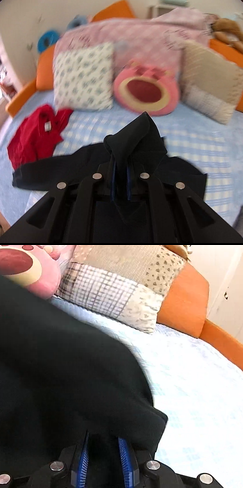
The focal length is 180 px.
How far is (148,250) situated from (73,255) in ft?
0.832

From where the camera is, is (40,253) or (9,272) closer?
(9,272)

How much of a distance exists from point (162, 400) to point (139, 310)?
0.354 metres

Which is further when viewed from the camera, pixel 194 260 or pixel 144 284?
pixel 194 260

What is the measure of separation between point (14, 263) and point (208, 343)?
0.905 meters

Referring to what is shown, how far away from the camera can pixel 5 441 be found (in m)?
0.115

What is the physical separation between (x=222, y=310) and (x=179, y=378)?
1451mm

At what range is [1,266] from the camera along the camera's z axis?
34.5 centimetres

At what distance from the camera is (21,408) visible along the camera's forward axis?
0.143 m

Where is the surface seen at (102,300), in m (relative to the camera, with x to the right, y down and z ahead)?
(-0.057, -0.222, 0.554)

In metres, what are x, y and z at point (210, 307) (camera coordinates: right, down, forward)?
(0.739, -0.504, 1.267)

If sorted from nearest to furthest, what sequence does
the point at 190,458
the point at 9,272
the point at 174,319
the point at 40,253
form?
the point at 190,458
the point at 9,272
the point at 40,253
the point at 174,319

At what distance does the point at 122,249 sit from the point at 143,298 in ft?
0.602

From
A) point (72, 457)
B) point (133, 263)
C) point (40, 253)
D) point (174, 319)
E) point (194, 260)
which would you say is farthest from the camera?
point (194, 260)

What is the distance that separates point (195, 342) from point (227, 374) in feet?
0.784

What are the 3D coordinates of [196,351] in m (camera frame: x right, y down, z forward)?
(0.329, -0.075, 0.720)

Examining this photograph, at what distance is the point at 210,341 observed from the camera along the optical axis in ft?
2.726

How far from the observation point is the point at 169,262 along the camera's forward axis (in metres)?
0.514

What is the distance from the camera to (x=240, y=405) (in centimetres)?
46.3

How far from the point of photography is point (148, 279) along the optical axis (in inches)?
20.49

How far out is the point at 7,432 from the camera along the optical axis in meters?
0.122

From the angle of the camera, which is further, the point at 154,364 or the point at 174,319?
the point at 174,319

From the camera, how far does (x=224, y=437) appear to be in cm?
30.5
